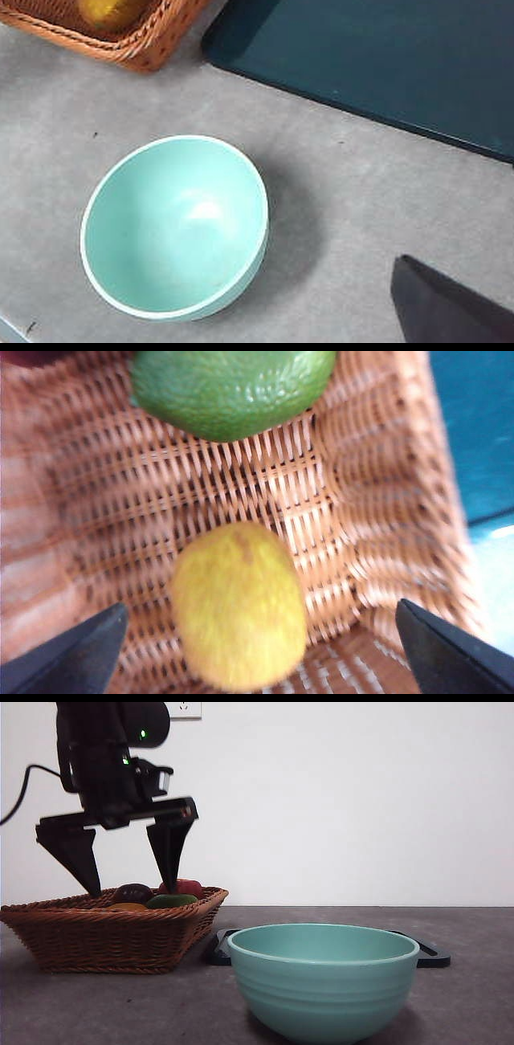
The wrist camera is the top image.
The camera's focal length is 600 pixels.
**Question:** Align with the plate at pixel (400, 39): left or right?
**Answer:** Right

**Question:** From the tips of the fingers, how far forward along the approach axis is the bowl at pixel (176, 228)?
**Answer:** 259 mm

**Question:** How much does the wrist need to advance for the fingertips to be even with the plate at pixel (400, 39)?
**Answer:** 330 mm

